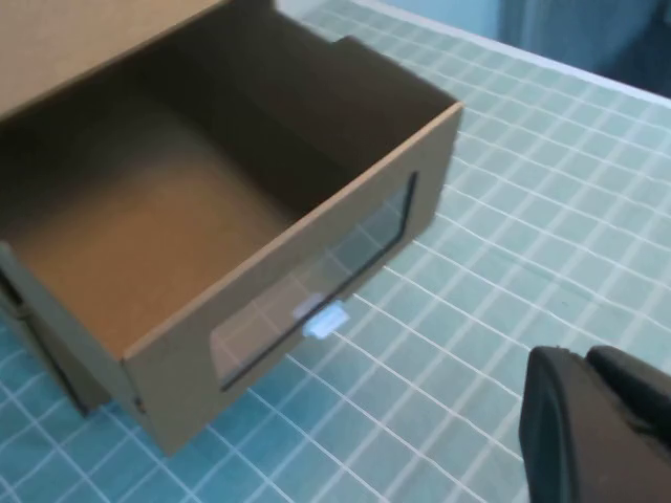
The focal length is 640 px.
From the camera, how far is the spot at <95, 405>? Answer in centimeters. No need to be exact. Format: JSON
=> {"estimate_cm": 53}
Tell me if the spot at <166, 124> is farther away than the spot at <587, 210>. Format: JSON
=> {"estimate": false}
Pick the farther one: the spot at <444, 309> or the spot at <85, 184>. Format: JSON
=> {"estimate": "spot at <444, 309>"}
How far back from the lens is the spot at <477, 398>? Answer in centimeters. No need to be exact. Format: JSON
=> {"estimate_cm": 52}
The spot at <172, 147> — depth? Answer in centimeters. No need to be exact. Format: JSON
=> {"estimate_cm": 52}
how far is it the spot at <477, 398> to the spot at <95, 405>
Answer in centimeters. No need to be exact. Format: JSON
=> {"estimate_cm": 31}
